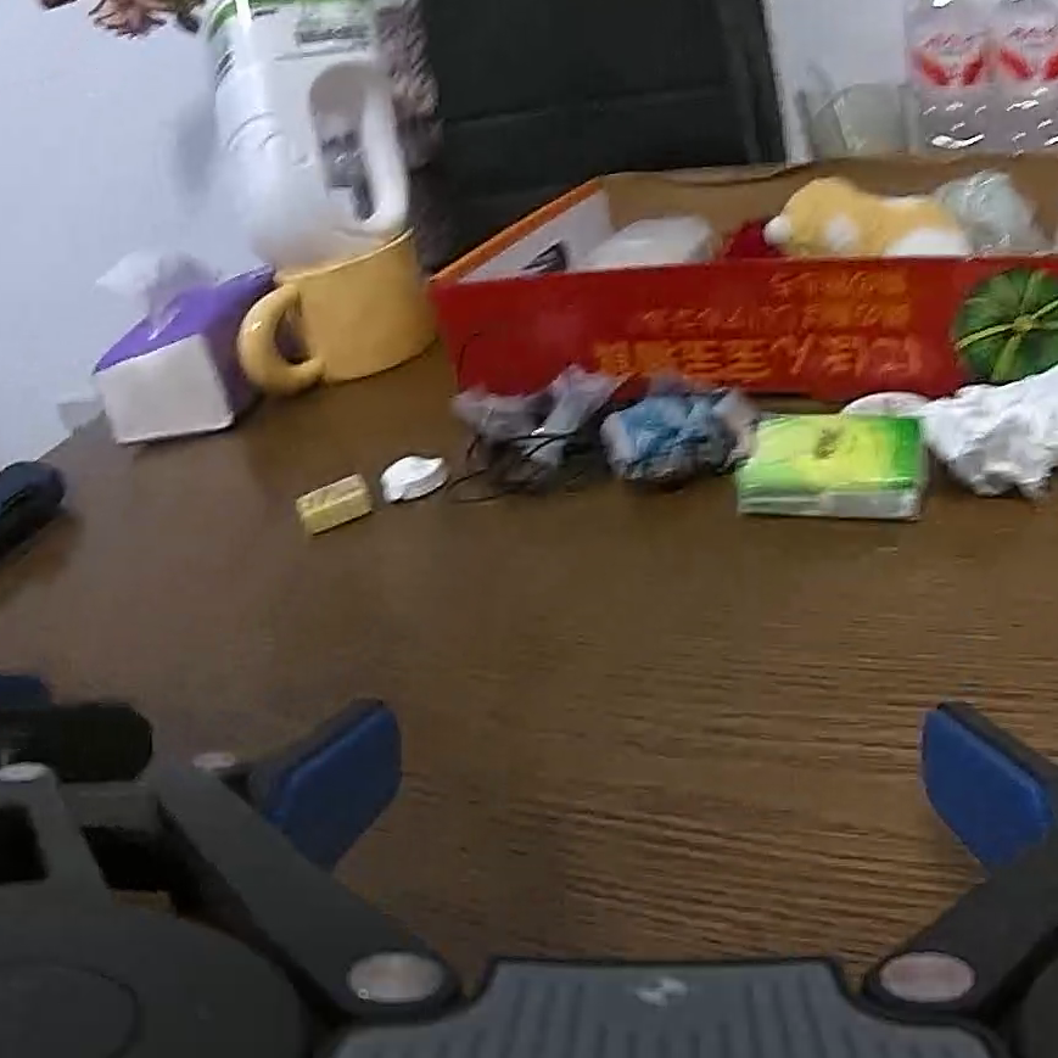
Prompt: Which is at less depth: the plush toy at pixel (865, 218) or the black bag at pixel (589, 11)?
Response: plush toy

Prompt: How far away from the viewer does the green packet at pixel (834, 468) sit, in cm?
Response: 32.0

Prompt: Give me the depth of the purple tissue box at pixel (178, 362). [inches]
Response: 19.5

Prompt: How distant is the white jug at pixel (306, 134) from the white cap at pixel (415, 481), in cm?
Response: 25.5

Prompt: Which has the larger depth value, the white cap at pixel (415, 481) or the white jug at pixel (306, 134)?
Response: white jug

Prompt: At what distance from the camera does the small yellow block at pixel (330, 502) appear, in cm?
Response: 38.6

